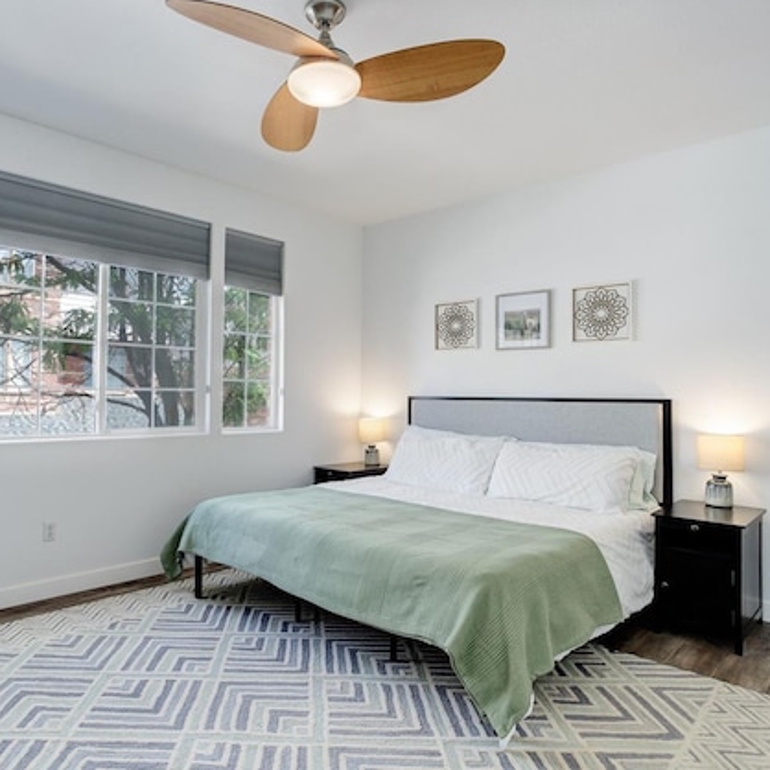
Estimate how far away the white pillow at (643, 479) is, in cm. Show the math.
Edges: (645, 450), (645, 510)
Physical size ≈ 35.0 cm
Size in the image = 510 − 450 = 60 px
Focal length ≈ 600 px
Depth = focal length × physical size ÷ size in the image = 600 × 35.0 ÷ 60 = 350.0 cm
